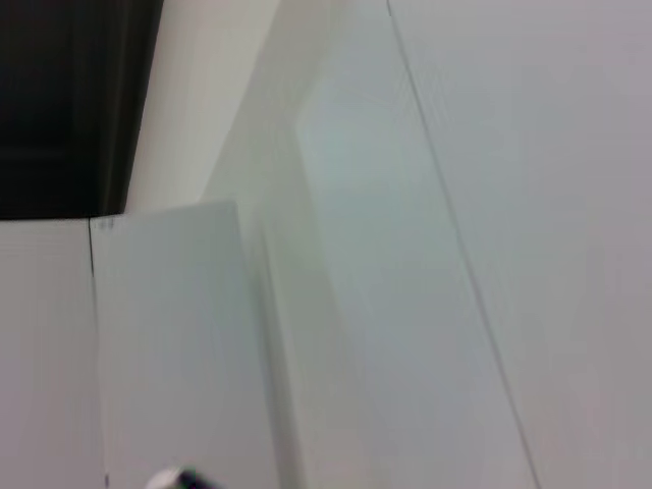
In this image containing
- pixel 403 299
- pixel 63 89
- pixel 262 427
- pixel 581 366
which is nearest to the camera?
pixel 581 366

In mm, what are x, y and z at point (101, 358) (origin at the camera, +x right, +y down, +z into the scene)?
(-519, 251, 1392)

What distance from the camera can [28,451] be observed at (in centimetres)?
131.4

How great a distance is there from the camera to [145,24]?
9.282ft

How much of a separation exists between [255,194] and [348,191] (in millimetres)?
502

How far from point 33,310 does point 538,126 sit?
1.211m

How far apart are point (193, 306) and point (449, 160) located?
2.824 ft

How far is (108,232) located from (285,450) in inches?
26.06

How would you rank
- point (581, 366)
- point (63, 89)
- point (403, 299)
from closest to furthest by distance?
point (581, 366)
point (403, 299)
point (63, 89)

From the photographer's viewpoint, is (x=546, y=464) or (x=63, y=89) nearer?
(x=546, y=464)

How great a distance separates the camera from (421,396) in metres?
0.849

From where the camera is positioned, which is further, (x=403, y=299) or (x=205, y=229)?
(x=205, y=229)

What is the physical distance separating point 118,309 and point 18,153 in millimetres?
3901

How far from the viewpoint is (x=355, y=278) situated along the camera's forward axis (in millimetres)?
1006

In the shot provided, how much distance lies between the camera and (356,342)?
101.6 cm

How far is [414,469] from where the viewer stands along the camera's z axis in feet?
2.859

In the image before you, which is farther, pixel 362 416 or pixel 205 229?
pixel 205 229

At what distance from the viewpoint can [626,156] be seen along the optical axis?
1.806 ft

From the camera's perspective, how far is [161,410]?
1364 millimetres

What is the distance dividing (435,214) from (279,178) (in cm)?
56.5

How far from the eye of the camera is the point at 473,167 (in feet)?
2.383

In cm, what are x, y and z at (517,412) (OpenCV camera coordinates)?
(20.3, 18.3, 68.5)

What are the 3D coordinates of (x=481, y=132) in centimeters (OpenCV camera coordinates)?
(17.1, -13.1, 71.2)
